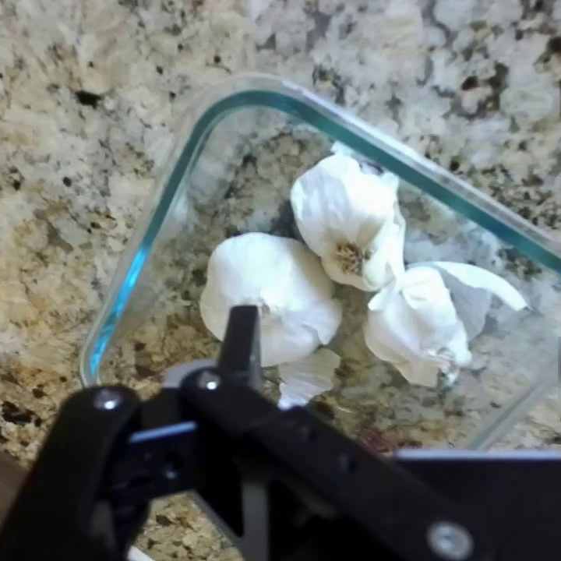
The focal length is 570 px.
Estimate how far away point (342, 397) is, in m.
0.306
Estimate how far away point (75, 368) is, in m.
0.320
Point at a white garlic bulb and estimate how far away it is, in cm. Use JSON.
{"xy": [265, 273], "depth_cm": 24.2}
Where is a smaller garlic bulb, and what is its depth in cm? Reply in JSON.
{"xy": [428, 310], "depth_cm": 21.9}
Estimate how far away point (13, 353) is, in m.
0.319
